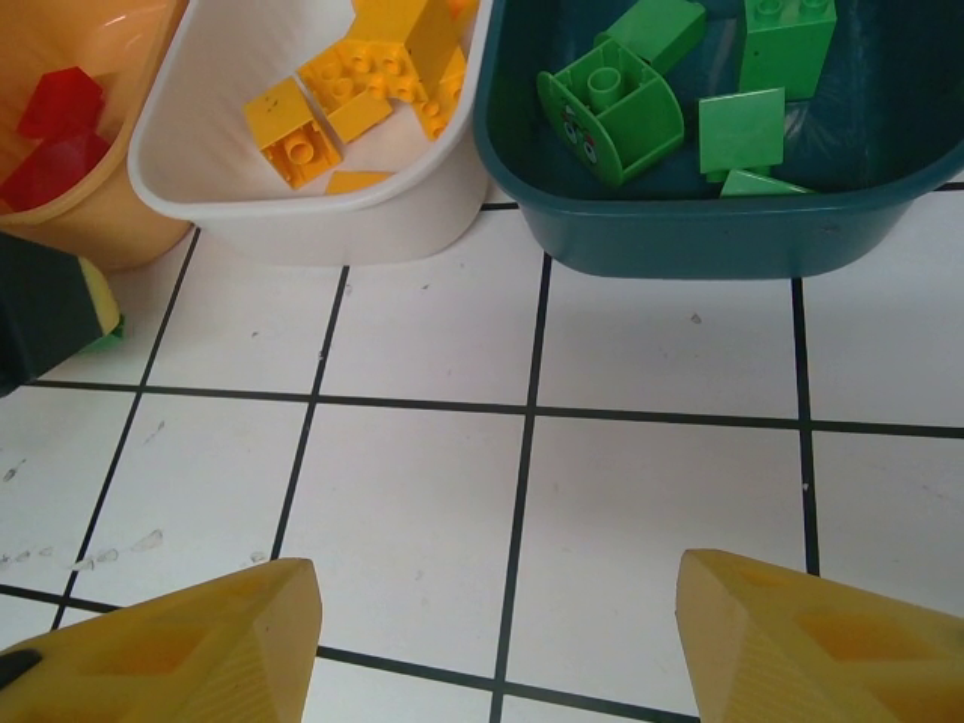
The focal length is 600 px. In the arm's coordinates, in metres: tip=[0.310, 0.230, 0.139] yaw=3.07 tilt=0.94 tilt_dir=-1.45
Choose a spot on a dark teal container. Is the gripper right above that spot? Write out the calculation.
Dark teal container: at (678, 249)
Where the gripper would land: (590, 624)
Gap right in the image ≈ 0.047 m
Gap up in the image ≈ 0.117 m
Image right, in the arm's axes = (cos(yaw), sin(yaw)) = (cos(3.07), sin(3.07)) = (-0.997, 0.072)
Image up, in the arm's axes = (-sin(yaw), cos(yaw)) = (-0.072, -0.997)
Move = gap right * image right + gap up * image up = 0.047 * (-0.997, 0.072) + 0.117 * (-0.072, -0.997) = (-0.055, -0.113) m
New position = tip + move = (0.310, 0.230) + (-0.055, -0.113) = (0.255, 0.117) m
Distance to move = sqrt((-0.055)^2 + (-0.113)^2) = 0.126 m
Lined up (within 0.02 m)? 0.126 >= 0.02, so no
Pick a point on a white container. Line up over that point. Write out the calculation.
White container: at (303, 226)
Where the gripper would land: (590, 624)
Gap right in the image ≈ -0.096 m
Gap up in the image ≈ 0.151 m
Image right, in the arm's axes = (cos(yaw), sin(yaw)) = (cos(3.07), sin(3.07)) = (-0.997, 0.072)
Image up, in the arm's axes = (-sin(yaw), cos(yaw)) = (-0.072, -0.997)
Move = gap right * image right + gap up * image up = -0.096 * (-0.997, 0.072) + 0.151 * (-0.072, -0.997) = (0.085, -0.157) m
New position = tip + move = (0.310, 0.230) + (0.085, -0.157) = (0.395, 0.073) m
Distance to move = sqrt(0.085^2 + (-0.157)^2) = 0.179 m
Lined up before moving (within 0.02 m)? 0.179 >= 0.02, so no
